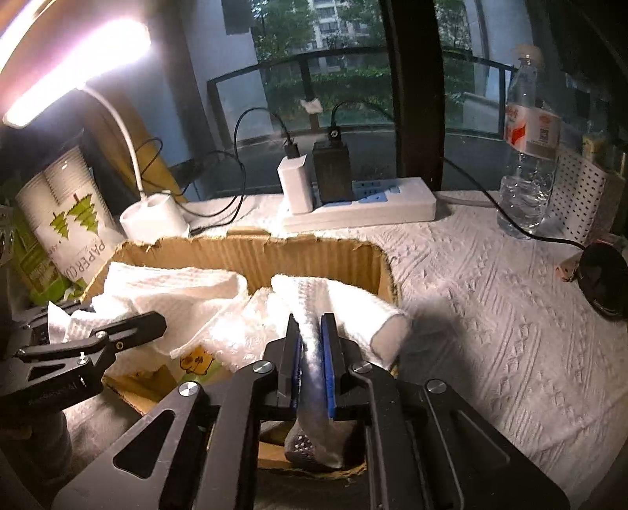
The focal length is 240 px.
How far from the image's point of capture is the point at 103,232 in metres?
0.27

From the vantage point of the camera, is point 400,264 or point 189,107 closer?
point 400,264

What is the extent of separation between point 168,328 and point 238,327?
53mm

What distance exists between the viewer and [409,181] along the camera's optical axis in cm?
29.3

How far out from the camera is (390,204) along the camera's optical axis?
0.848ft

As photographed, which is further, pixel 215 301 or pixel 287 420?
pixel 215 301

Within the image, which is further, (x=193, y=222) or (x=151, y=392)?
(x=193, y=222)

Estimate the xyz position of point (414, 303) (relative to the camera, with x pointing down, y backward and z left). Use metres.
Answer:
(0.038, -0.183, -0.085)

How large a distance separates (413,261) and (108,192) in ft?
1.86

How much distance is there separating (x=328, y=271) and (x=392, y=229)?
131 mm

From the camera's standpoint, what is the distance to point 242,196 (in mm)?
364

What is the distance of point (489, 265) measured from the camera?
193mm

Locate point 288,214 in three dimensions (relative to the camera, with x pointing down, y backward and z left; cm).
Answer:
(-4.9, -27.9, 2.6)

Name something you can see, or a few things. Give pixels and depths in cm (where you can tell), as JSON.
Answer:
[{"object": "power strip", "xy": [377, 208], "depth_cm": 26.1}, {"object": "water bottle", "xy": [530, 149]}, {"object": "grey sock", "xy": [310, 447], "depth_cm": 7.3}, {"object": "paper-cup pack", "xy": [75, 219]}]

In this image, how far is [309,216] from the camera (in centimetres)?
27.2

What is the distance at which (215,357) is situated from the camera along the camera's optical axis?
12.9 centimetres

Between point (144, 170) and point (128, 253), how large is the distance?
0.765 ft

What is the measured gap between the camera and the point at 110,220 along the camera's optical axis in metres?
0.29
